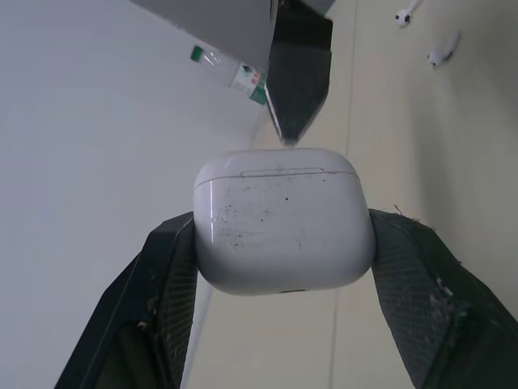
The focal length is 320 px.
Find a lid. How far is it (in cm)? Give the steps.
Position in the image: (285, 161)
Opposite edges: (201, 170), (345, 159)
Span in the image = sqrt((345 - 201)**2 + (170 - 159)**2) = 144 px
Real span ~ 4.4 cm
Distance from the camera = focal length * real span / span in the image = 320 * 4.4 / 144 = 9.8 cm
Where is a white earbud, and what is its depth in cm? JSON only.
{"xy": [438, 57], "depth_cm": 25.3}
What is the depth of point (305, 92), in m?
0.13
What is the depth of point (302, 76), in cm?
13.3
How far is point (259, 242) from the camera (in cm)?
8.4
